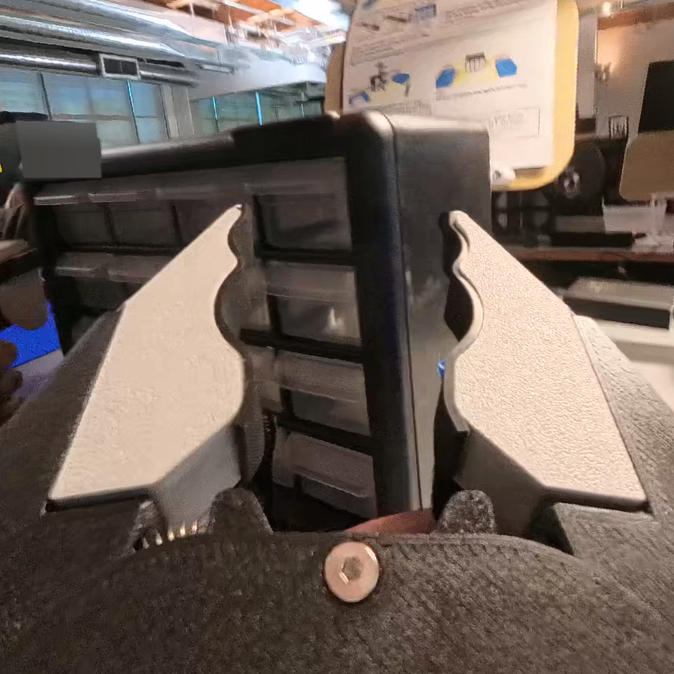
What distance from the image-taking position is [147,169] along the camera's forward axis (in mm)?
228

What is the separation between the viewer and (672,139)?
1323mm

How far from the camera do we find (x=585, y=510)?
6.5cm

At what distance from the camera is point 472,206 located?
0.25 meters

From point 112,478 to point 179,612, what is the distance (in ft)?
0.07

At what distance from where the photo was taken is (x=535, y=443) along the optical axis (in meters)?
0.07

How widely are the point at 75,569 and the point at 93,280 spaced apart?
11.25 inches

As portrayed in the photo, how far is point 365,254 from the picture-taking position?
6.87 inches

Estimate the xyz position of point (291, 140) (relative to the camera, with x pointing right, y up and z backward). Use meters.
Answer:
(-0.018, 0.080, -0.172)

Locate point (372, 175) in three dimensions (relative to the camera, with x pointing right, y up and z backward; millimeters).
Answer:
(13, 62, -162)

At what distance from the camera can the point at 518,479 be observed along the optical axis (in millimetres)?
69

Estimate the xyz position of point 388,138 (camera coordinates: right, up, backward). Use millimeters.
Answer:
(19, 76, -159)

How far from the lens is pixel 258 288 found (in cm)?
22.8

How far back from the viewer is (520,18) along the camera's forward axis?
468mm
